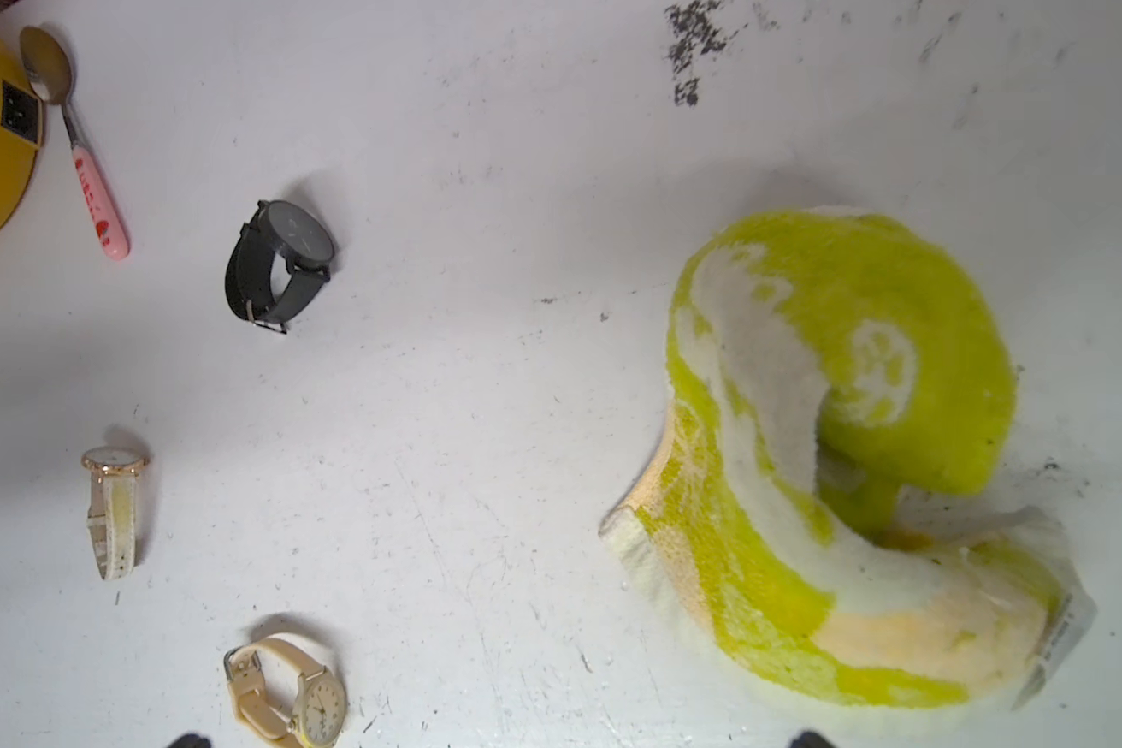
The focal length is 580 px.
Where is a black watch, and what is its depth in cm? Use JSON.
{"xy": [284, 233], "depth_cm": 29.4}
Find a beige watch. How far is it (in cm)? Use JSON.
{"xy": [307, 732], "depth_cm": 28.4}
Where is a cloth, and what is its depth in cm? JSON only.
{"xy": [842, 382], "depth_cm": 13.9}
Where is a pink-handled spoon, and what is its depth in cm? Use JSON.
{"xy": [50, 72], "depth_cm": 39.4}
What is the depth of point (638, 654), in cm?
26.2
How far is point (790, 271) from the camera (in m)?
0.170
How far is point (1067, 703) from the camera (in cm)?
21.3
